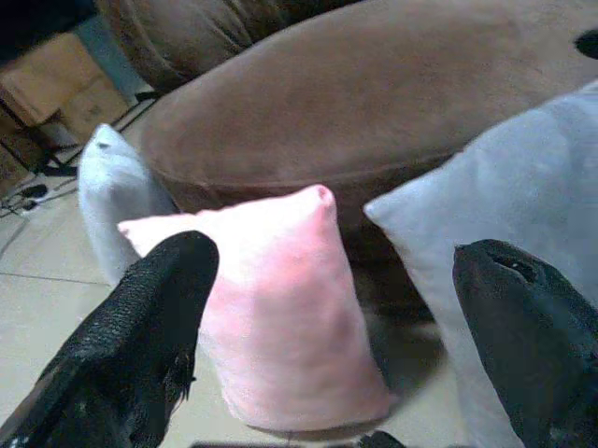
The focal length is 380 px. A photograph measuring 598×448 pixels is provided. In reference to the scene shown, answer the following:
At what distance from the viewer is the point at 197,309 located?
8.6cm

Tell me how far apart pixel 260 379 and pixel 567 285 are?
0.440 metres

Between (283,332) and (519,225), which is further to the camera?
(283,332)

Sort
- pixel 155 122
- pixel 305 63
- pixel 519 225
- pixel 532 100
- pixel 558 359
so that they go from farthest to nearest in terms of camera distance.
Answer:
pixel 155 122, pixel 305 63, pixel 532 100, pixel 519 225, pixel 558 359

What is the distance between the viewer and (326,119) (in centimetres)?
41.8

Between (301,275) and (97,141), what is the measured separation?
1.675 ft

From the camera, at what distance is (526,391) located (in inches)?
2.81

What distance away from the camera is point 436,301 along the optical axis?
1.165 ft

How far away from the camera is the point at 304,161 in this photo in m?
0.413

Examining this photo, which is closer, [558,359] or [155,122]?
[558,359]

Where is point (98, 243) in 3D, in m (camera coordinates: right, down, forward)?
(-0.337, 0.032, 0.624)

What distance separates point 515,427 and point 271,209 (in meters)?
0.322

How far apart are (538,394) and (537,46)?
41.6 cm

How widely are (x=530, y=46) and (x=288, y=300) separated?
0.353 m

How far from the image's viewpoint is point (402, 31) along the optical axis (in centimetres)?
47.5

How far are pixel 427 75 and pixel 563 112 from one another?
0.477 feet

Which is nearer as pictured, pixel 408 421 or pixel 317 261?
pixel 317 261

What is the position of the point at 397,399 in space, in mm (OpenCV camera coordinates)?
(141, 258, 555)

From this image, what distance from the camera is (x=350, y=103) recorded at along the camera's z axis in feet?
1.358

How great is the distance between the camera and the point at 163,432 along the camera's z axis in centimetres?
7.1

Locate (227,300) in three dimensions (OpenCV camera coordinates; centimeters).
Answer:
(-7.9, 8.1, 40.2)

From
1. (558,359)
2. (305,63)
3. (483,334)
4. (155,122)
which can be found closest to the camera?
(558,359)

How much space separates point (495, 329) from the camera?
0.267 ft
